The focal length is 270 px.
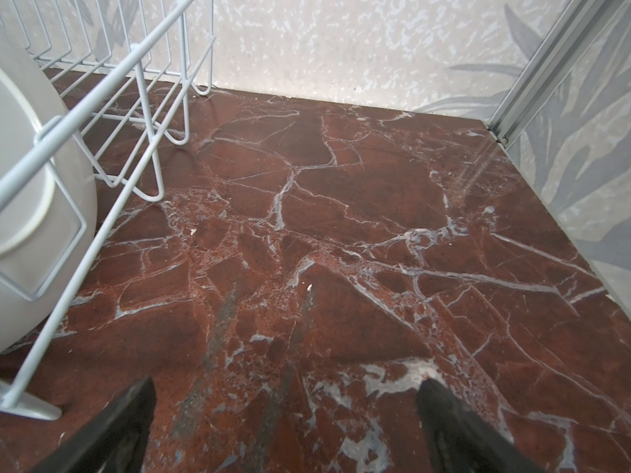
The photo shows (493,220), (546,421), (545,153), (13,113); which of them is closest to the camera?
(13,113)

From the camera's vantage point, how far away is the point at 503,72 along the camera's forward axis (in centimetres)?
41.2

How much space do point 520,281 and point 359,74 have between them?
0.320 m

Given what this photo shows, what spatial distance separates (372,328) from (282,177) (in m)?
0.156

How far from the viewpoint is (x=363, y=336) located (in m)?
0.183

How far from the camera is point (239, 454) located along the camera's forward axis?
130mm

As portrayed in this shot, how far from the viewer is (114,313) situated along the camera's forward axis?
15.6 centimetres

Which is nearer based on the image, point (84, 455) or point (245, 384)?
point (84, 455)

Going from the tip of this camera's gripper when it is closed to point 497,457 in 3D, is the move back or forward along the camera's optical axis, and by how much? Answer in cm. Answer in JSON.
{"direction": "back", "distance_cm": 2.8}

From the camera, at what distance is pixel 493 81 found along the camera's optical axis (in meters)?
0.419

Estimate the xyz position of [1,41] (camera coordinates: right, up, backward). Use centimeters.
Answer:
(-18.3, 10.7, -13.4)

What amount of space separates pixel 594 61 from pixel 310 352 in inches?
18.07

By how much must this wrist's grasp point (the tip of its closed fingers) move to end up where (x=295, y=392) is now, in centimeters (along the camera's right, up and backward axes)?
(0.1, -3.3, -6.0)

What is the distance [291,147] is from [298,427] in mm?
247

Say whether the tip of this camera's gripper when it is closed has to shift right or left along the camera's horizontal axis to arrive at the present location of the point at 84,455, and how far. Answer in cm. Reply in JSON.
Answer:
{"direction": "left", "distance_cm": 4.1}

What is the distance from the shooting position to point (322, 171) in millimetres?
282

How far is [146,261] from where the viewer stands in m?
0.182

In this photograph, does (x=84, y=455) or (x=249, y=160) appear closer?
(x=84, y=455)

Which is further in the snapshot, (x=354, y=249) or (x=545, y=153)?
(x=545, y=153)

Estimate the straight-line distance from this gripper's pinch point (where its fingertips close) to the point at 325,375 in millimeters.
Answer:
77

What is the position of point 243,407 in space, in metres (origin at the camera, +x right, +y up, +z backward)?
(-0.040, -0.089, -0.143)

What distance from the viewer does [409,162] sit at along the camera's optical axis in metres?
0.318

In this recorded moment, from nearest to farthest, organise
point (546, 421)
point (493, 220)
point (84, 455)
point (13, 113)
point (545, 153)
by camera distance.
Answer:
1. point (84, 455)
2. point (13, 113)
3. point (546, 421)
4. point (493, 220)
5. point (545, 153)

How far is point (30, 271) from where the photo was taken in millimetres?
126

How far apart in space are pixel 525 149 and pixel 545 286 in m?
0.276

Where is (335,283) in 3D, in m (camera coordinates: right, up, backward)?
(0.013, -0.033, -0.203)

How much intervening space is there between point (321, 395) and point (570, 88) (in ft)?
1.531
